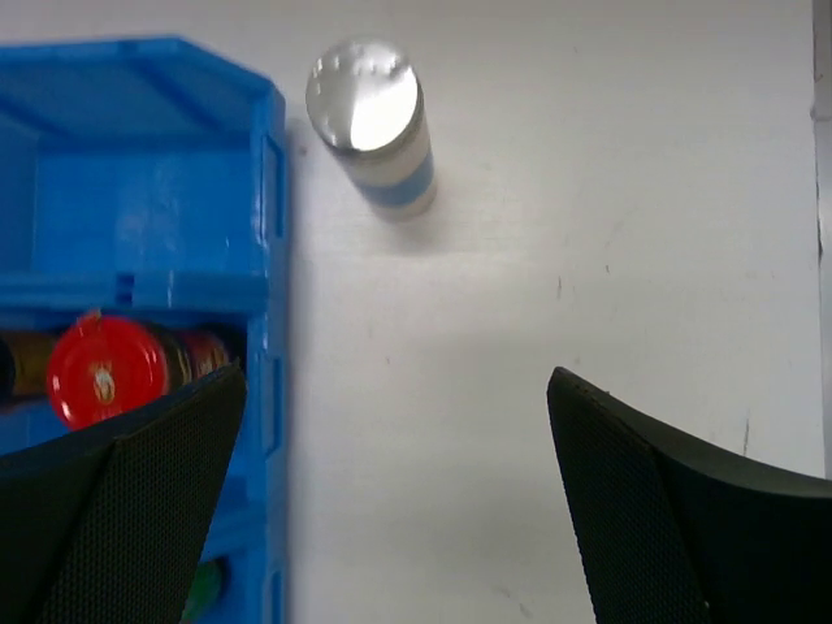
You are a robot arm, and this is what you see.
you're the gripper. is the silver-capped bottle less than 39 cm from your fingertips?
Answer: yes
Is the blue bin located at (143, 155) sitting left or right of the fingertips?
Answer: left
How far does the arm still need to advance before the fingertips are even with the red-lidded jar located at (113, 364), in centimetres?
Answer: 6.8
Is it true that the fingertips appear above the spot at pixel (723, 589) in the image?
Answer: yes
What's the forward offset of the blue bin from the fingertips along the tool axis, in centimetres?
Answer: 28.6
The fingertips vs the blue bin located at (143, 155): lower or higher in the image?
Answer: lower
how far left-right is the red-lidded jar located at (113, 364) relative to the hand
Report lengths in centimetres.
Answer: 15.5 left
